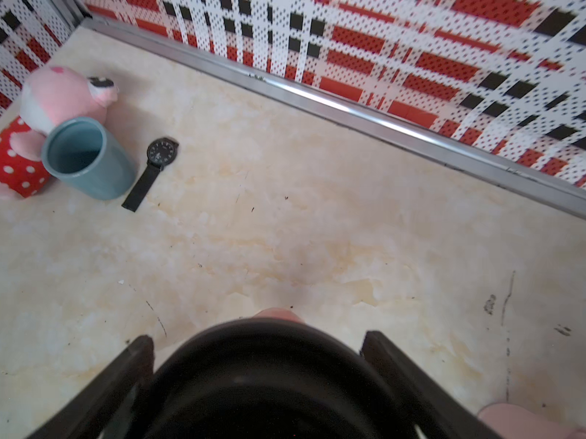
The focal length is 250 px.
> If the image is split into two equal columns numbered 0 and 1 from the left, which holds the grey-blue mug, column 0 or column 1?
column 0
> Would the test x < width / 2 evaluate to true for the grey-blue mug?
yes
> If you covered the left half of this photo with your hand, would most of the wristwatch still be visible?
no
